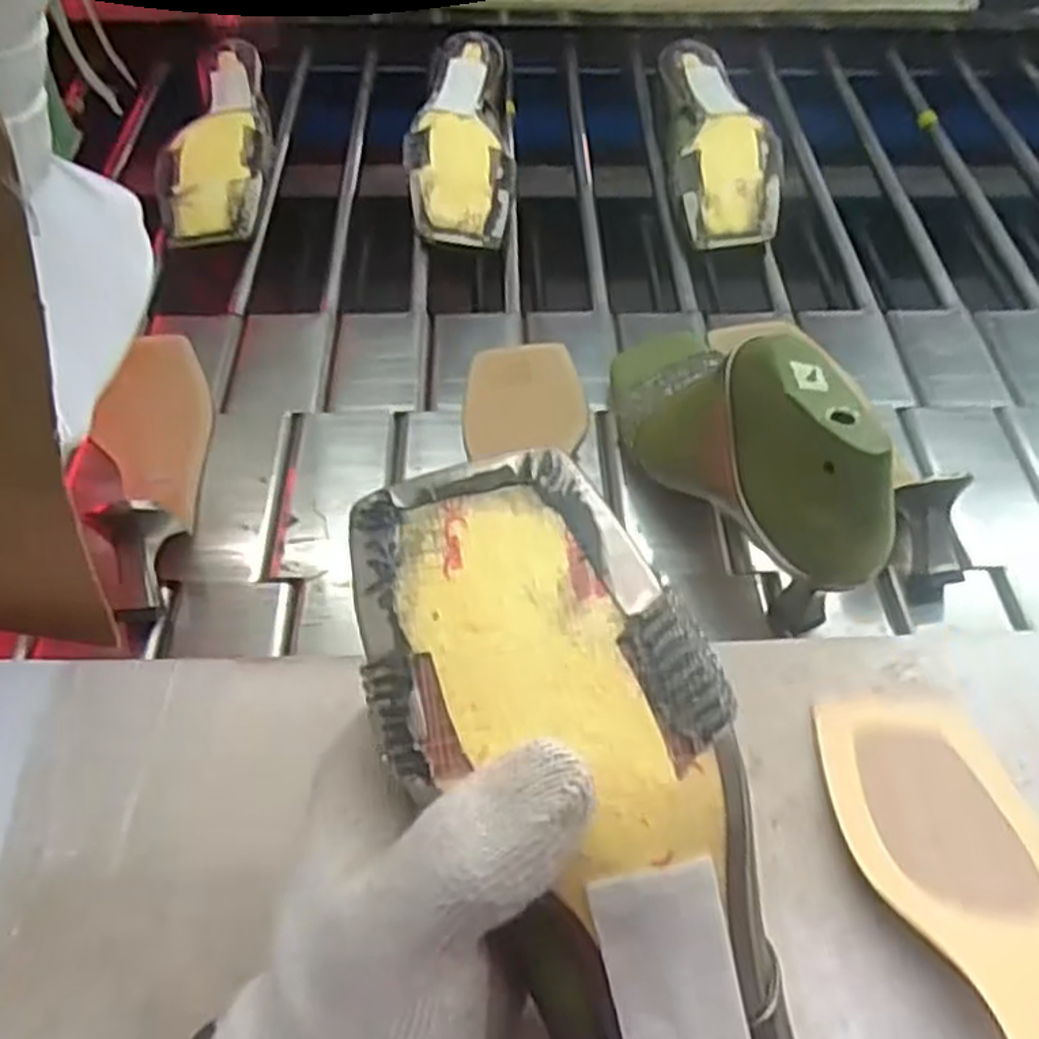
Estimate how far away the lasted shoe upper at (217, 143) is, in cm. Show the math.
Edges: (230, 39), (229, 241)
Physical span ≈ 15.7 cm
Span in the image = √((230 − 229)² + (241 − 39)²) = 202 px
Focal length ≈ 910 px
Distance from the camera = focal length × physical span ÷ span in the image = 910 × 15.7 ÷ 202 = 70.7 cm
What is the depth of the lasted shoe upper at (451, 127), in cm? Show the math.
Edges: (465, 31), (463, 247)
Physical span ≈ 17.0 cm
Span in the image = √((465 − 463)² + (247 − 31)²) = 216 px
Distance from the camera = focal length × physical span ÷ span in the image = 910 × 17.0 ÷ 216 = 71.6 cm
